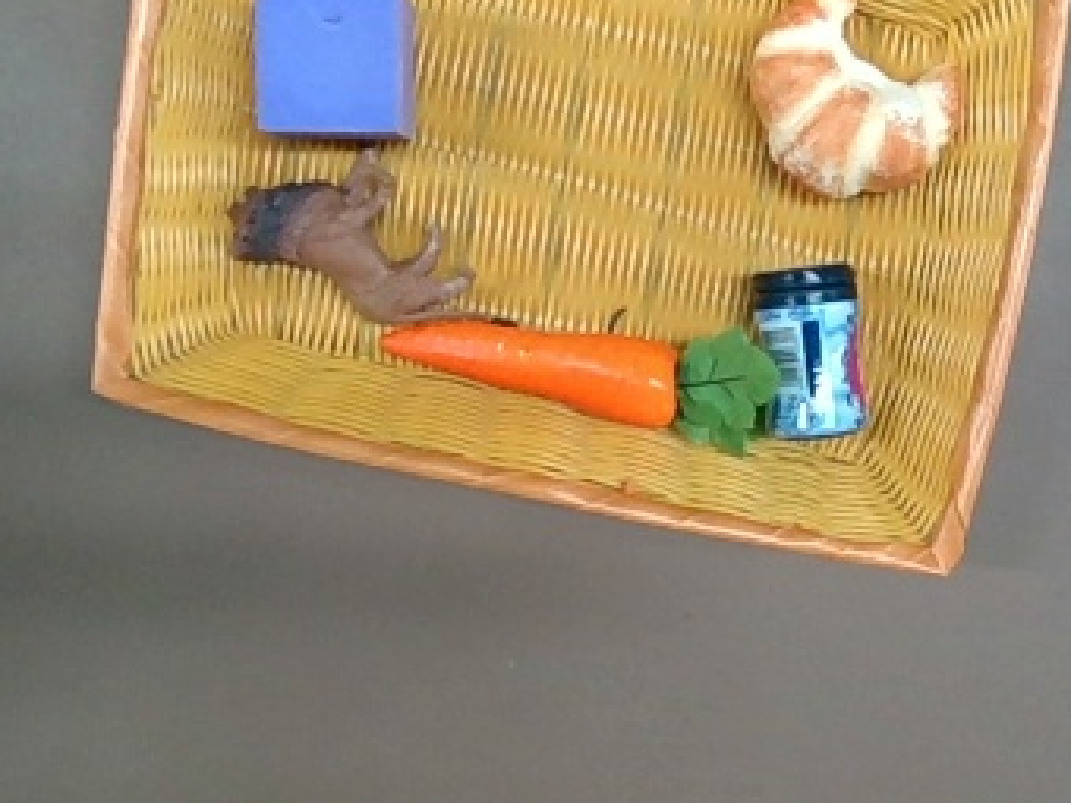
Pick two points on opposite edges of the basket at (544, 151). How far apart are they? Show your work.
True span: about 39.9 cm
Edge pixels: (126, 63), (1032, 255)
Span in pixels = sqrt((1032 - 126)^2 + (255 - 63)^2) = 926 px
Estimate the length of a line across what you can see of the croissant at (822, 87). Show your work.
True span: about 9.5 cm
Edge pixels: (761, 44), (932, 163)
Span in pixels = sqrt((932 - 761)^2 + (163 - 44)^2) = 208 px
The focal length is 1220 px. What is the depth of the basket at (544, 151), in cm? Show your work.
Distance = focal length * true span / span in pixels = 1220 * 39.9 / 926 = 52.6 cm
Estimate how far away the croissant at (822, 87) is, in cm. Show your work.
Distance = focal length * true span / span in pixels = 1220 * 9.5 / 208 = 55.7 cm
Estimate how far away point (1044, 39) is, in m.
0.54
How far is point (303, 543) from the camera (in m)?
0.60
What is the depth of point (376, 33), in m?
0.52
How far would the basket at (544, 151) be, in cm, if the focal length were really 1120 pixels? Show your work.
Distance = focal length * true span / span in pixels = 1120 * 39.9 / 926 = 48.3 cm
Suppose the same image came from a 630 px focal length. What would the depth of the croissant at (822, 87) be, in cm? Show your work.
Distance = focal length * true span / span in pixels = 630 * 9.5 / 208 = 28.8 cm
